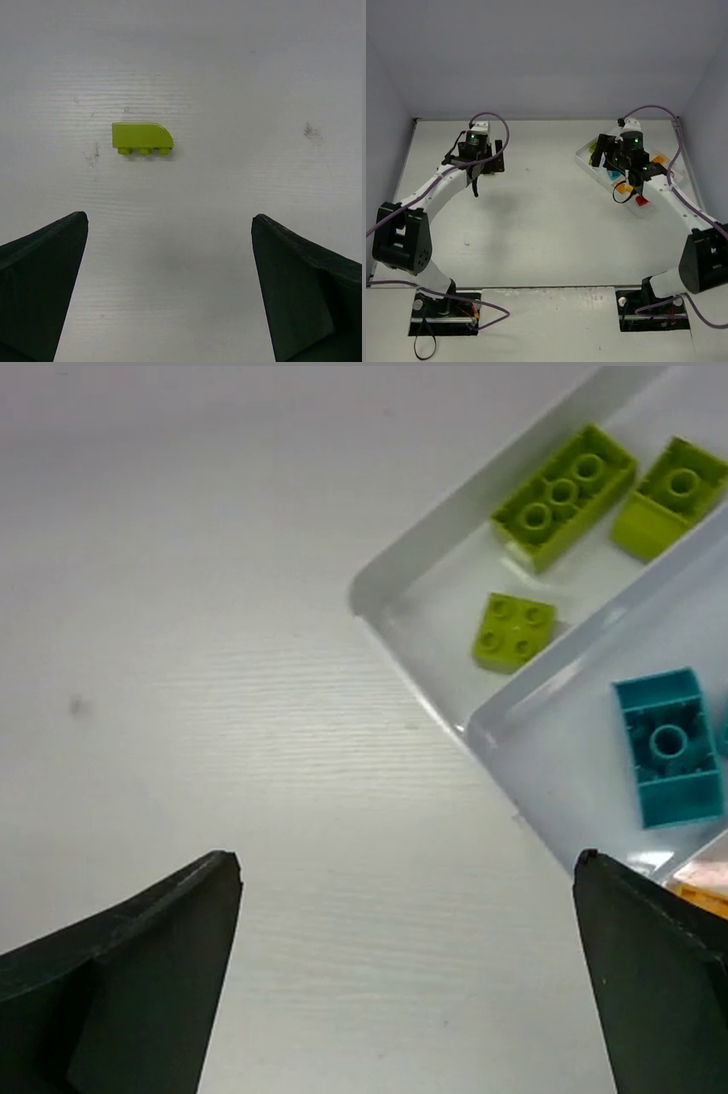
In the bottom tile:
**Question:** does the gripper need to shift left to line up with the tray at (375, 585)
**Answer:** Yes

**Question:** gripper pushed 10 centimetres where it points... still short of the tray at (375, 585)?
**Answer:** Yes

